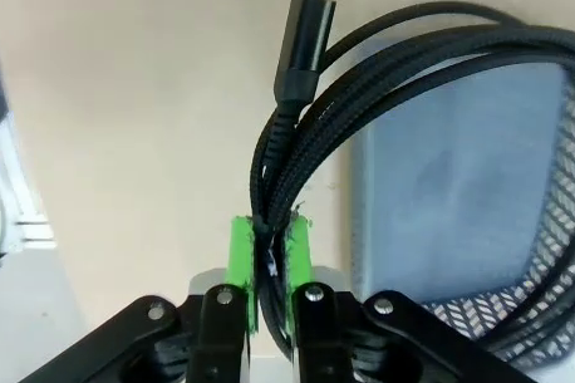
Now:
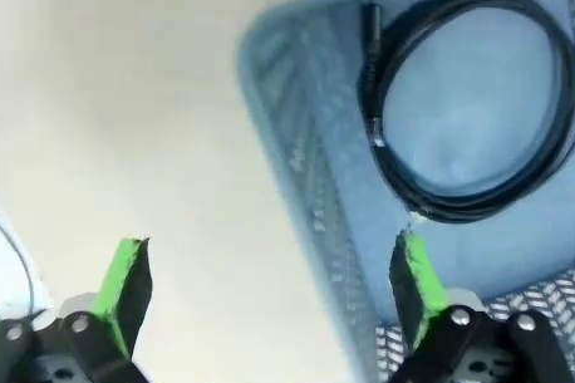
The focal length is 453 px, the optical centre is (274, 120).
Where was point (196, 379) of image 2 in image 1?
hidden
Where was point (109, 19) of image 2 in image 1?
[200, 8]
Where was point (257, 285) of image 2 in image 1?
hidden
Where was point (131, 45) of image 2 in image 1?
[214, 37]
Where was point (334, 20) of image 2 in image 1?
hidden
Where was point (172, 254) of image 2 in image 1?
[194, 224]
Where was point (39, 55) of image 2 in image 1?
[116, 23]
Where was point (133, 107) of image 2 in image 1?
[199, 90]
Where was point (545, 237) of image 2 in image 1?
[499, 259]
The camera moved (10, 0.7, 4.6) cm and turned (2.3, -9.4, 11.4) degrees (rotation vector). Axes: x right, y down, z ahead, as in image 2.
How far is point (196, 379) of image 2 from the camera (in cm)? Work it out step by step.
Same point in image 1: hidden, so can't triangulate
Depth ≈ 42.1 cm
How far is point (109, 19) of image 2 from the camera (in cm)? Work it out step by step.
Same point in image 1: (200, 8)
Lens distortion: too large to triangulate
Depth ≈ 30.0 cm
